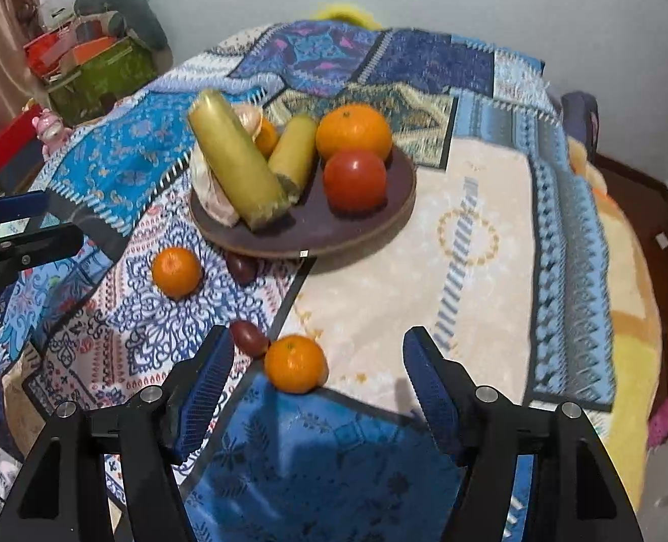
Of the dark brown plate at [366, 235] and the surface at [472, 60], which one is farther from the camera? surface at [472, 60]
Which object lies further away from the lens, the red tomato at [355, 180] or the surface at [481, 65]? surface at [481, 65]
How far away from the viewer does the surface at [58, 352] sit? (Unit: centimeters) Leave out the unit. 17.3
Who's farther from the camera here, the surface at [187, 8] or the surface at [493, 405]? surface at [187, 8]
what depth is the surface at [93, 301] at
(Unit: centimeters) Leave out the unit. 21.1
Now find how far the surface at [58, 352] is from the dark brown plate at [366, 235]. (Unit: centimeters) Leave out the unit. 26.2
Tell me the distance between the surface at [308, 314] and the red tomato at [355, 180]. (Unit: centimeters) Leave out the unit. 9.6
